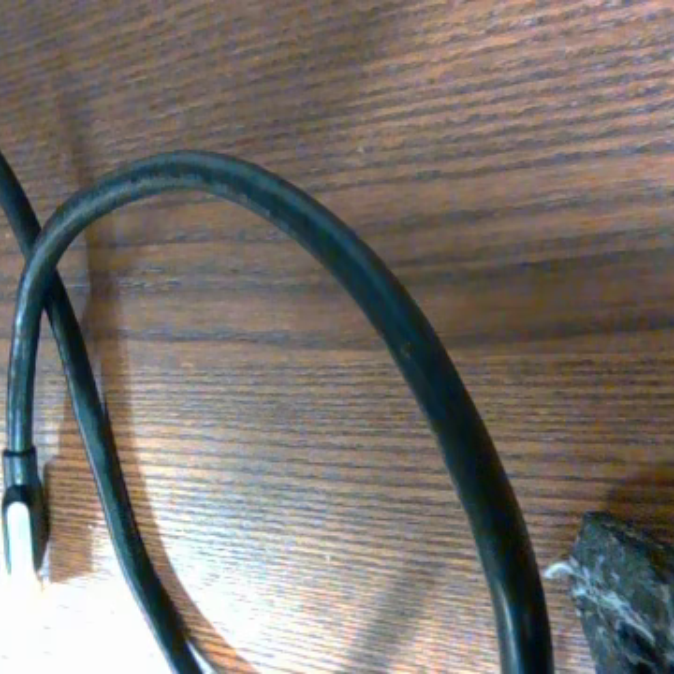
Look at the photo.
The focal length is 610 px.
Prompt: How far must the jaws travel forward to reach the level of the plug? A rough figure will do. Reply in plain English.
Response: That'd be 5 cm.

Prompt: Left/right offset of the plug with respect to the end effector? A rough figure will do. Reply in plain English.
Response: Probably 7 cm to the left.

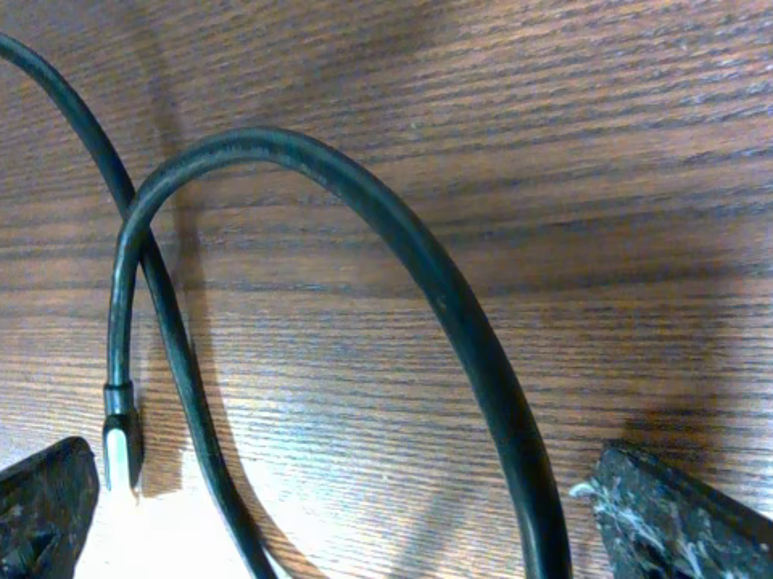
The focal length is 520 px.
Prompt: How far must the jaws travel forward to reach the level of the plug? A rough figure will do. Reply in plain English.
Response: That'd be 5 cm.

Prompt: Left/right offset of the plug with respect to the end effector? A rough figure will do. Reply in plain English.
Response: Probably 7 cm to the left.

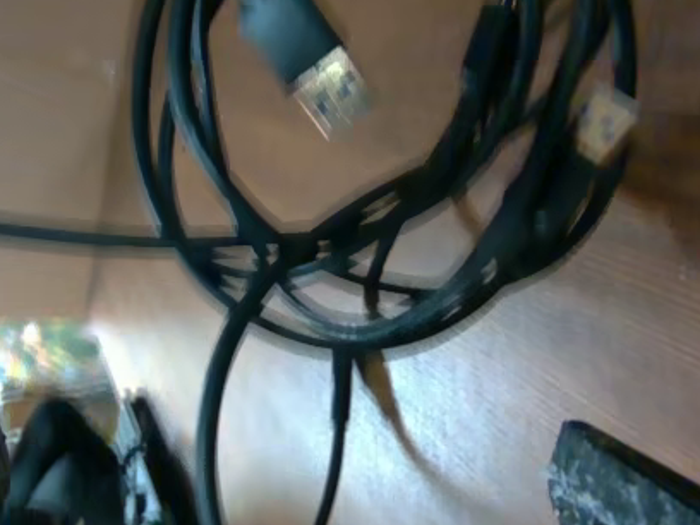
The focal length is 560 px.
Prompt: How far must the jaws travel forward to reach the level of the plug seen at column 287, row 28? A rough figure will do. Reply in plain English.
Response: That'd be 7 cm.

